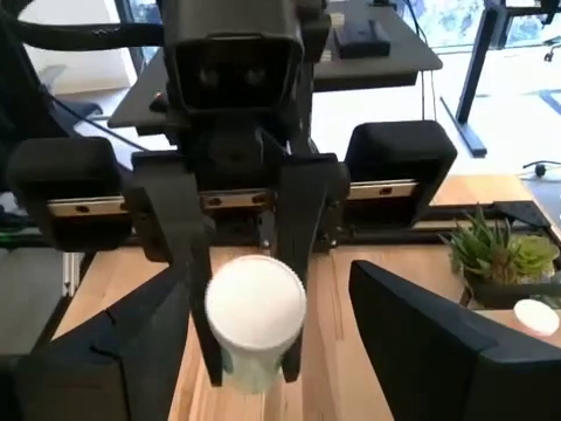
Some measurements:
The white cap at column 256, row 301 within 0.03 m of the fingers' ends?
yes

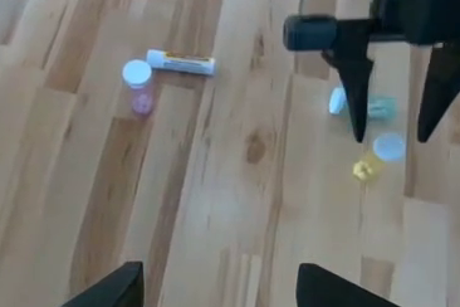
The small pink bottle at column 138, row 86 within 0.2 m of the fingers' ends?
no

